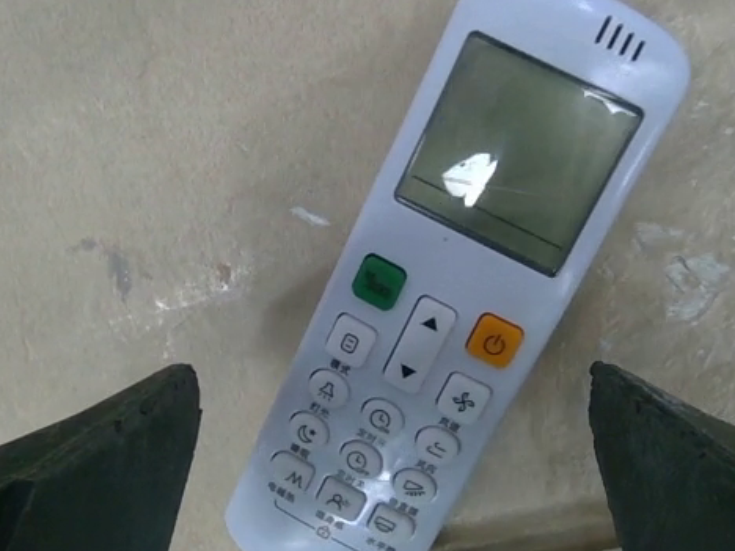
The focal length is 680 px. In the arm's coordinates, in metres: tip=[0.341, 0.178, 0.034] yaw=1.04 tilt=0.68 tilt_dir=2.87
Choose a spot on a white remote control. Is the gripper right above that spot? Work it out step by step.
White remote control: pixel (558, 74)
Spot straight below the gripper: (393, 384)
Gap right in the picture ≈ 0.032 m
Gap up in the picture ≈ 0.064 m
Picture right, in the arm's axes = (cos(yaw), sin(yaw)) = (cos(1.04), sin(1.04)) = (0.506, 0.862)
Picture up, in the arm's axes = (-sin(yaw), cos(yaw)) = (-0.862, 0.506)
Move = gap right * picture right + gap up * picture up = 0.032 * (0.506, 0.862) + 0.064 * (-0.862, 0.506) = (-0.039, 0.060) m
Target = tip + move = (0.341, 0.178) + (-0.039, 0.060) = (0.302, 0.238) m
Length of the move = sqrt((-0.039)^2 + 0.060^2) = 0.072 m
Lined up (within 0.02 m)? 0.072 >= 0.02, so no
